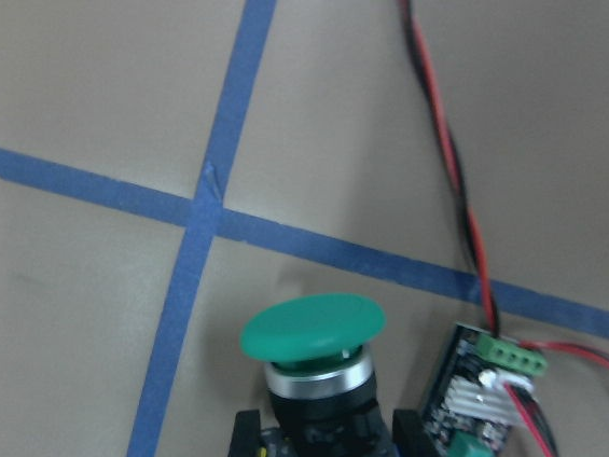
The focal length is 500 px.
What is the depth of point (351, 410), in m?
0.132
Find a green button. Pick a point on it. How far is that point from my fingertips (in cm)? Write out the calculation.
Where the fingertips would meet: pixel (325, 439), depth ≈ 16.0 cm
Green button: pixel (318, 326), depth ≈ 13.5 cm
Ahead = object depth − fingertip depth = 13.5 − 16.0 = -2.5 cm
Right of the fingertips ≈ -0.4 cm
Down from the fingertips ≈ -4.0 cm
Straight-line distance = √(ahead² + right² + down²) = √((-2.5)² + (-0.4)² + (-4.0)²) = 4.7 cm
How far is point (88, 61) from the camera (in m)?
0.167
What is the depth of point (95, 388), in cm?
17.9
